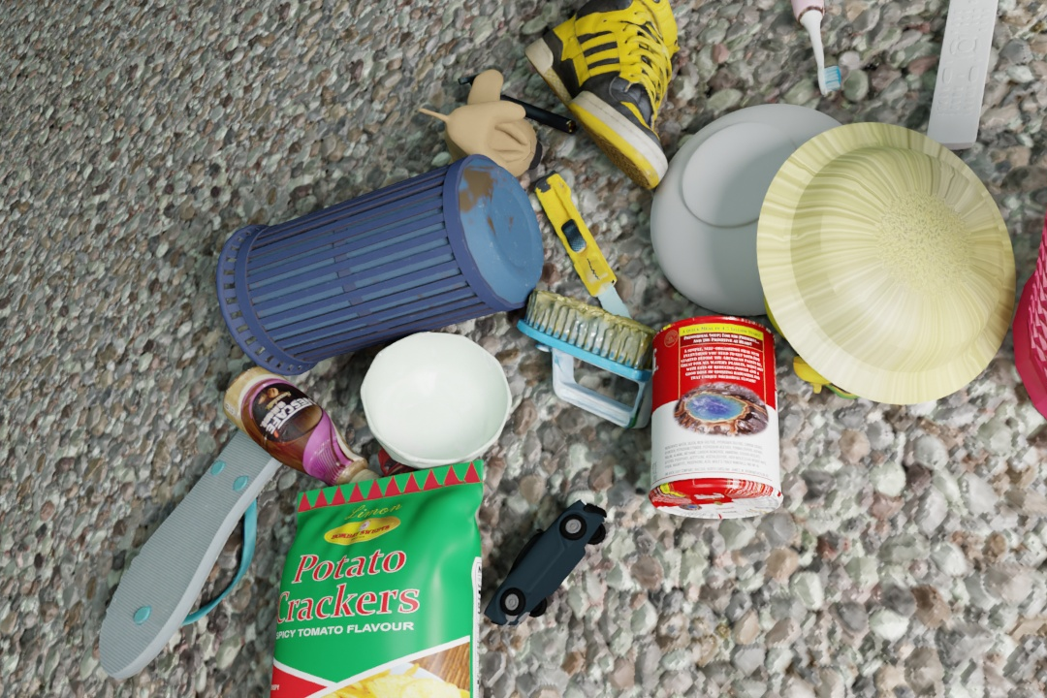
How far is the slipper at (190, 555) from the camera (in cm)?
81.5
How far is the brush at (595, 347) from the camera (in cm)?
69.4
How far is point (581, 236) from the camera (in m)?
0.749
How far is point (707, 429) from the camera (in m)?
0.560
